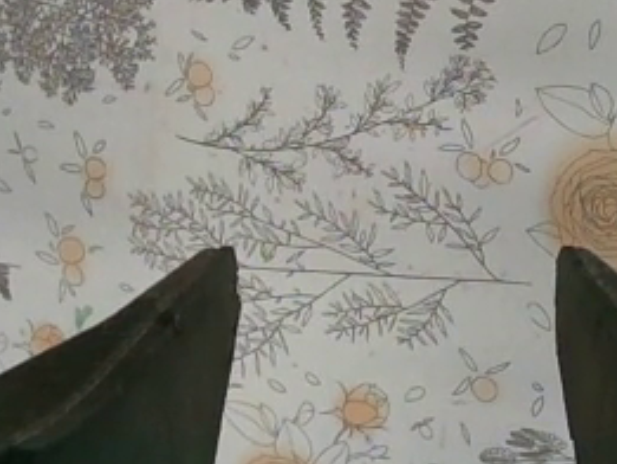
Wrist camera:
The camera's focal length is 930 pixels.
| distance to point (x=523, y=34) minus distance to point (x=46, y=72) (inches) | -3.3 |
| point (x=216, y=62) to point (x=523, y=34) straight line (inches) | 4.4 |
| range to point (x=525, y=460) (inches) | 12.5 |
